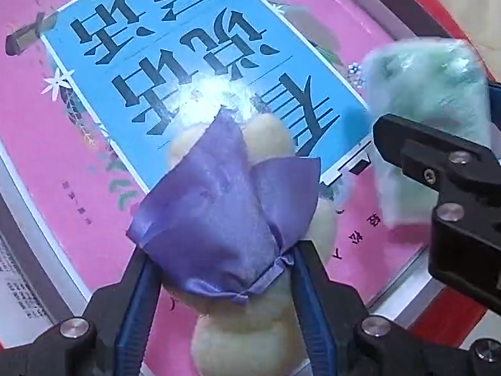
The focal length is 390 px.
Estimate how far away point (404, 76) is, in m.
0.145
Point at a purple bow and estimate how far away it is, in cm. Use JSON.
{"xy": [217, 222], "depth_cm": 9.9}
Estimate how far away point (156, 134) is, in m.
0.182
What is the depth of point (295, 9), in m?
0.210
